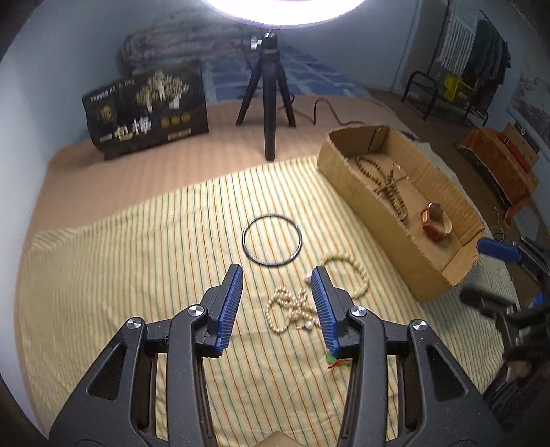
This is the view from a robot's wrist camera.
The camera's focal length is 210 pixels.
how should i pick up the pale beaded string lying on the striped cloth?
gently, without tugging on the string
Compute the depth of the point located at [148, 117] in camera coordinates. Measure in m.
0.295
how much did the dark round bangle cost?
i can't tell its price from a photo.
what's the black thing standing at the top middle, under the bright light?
a tripod
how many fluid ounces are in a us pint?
there are 16 us fluid ounces in a us pint.
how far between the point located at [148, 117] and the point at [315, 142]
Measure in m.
0.310
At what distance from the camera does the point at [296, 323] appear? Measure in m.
0.193
